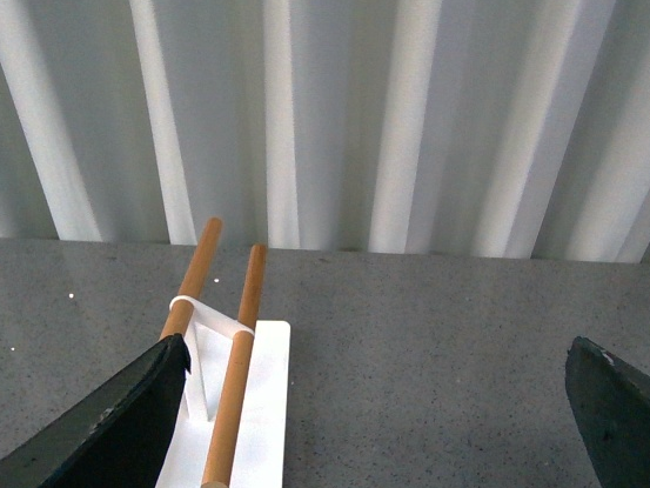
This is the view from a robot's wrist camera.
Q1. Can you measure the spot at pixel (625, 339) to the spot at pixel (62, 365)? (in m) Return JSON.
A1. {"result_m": 0.608}

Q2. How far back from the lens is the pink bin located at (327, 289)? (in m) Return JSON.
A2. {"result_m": null}

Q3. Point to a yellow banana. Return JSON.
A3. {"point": null}

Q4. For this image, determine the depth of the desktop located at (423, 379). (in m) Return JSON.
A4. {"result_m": 0.462}

